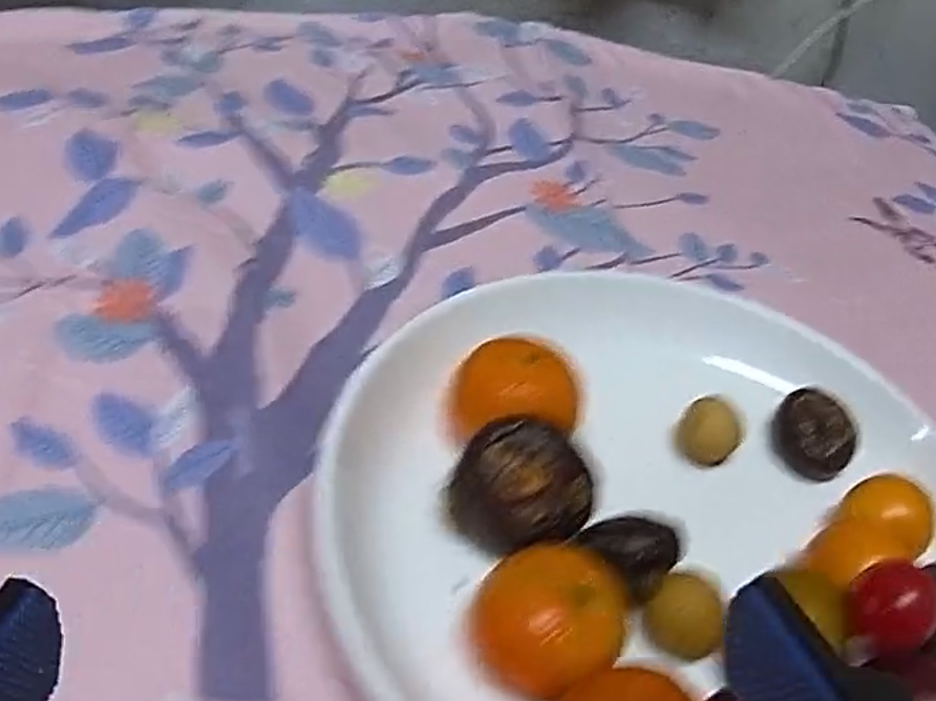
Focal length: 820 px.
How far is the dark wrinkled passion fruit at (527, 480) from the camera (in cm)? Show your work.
Real span ≈ 4.3 cm
Edge pixels: (447, 498), (588, 468)
Span in the image = sqrt((588 - 447)^2 + (498 - 468)^2) = 144 px
Distance from the camera = focal length * real span / span in the image = 820 * 4.3 / 144 = 24.5 cm
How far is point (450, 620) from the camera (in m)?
0.231
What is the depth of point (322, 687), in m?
0.215
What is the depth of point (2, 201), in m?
0.369
